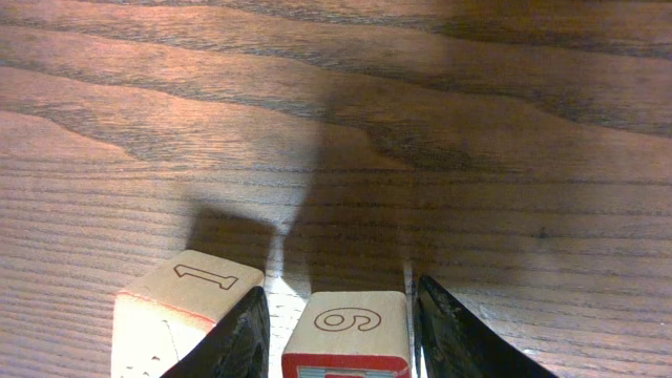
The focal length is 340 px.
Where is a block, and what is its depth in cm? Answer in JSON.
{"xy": [349, 340], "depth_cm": 8.0}
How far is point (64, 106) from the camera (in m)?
0.113
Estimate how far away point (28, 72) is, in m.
0.114
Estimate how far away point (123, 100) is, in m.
0.109
